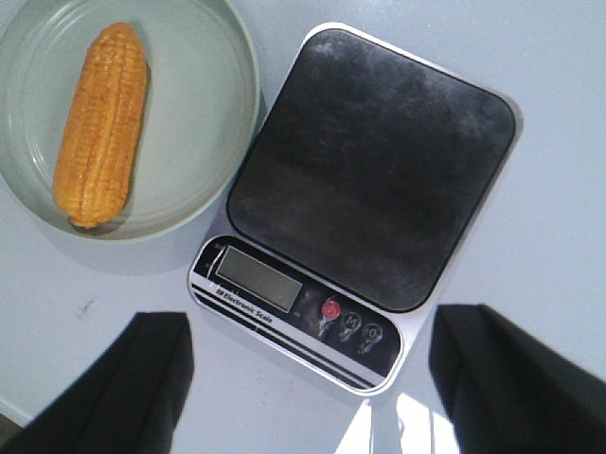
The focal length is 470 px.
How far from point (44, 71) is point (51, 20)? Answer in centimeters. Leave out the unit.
3.7
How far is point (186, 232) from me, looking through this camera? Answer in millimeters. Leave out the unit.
334
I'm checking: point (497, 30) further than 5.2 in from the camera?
yes
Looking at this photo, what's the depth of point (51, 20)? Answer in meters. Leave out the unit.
0.342
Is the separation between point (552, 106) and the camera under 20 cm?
no
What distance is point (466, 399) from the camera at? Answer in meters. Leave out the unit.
0.092
